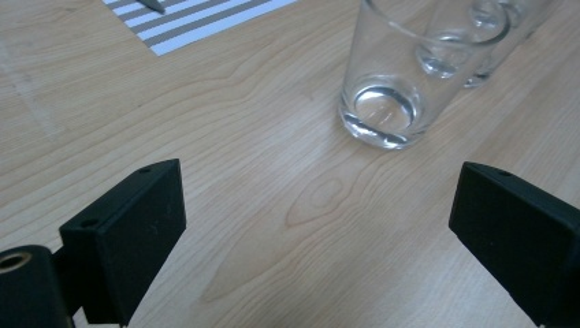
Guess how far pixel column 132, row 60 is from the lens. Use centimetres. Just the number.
23.2

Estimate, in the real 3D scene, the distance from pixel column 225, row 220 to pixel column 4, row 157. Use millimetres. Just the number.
139

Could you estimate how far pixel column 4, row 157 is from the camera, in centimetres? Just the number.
17.7

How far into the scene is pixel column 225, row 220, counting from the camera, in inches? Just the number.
6.6

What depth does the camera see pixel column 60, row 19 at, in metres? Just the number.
0.253

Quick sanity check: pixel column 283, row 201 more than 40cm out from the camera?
no

